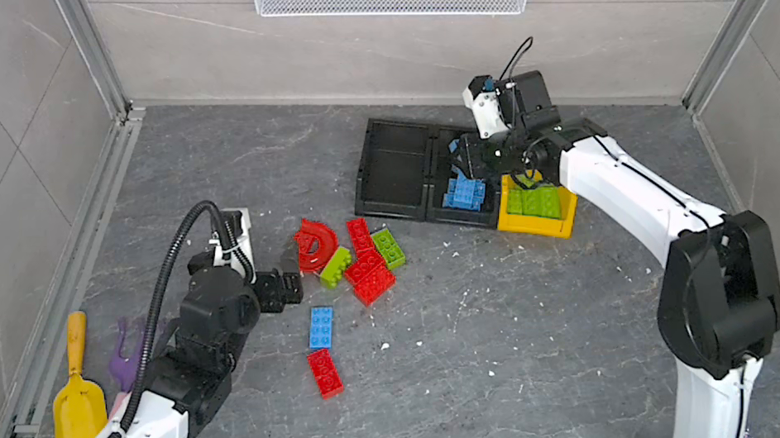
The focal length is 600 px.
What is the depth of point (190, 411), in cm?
58.5
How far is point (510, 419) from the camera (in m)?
0.845
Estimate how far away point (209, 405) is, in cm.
60.7
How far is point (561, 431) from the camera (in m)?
0.834
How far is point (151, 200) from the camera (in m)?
1.086
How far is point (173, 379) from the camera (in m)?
0.610
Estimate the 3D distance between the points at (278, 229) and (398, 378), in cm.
32.8
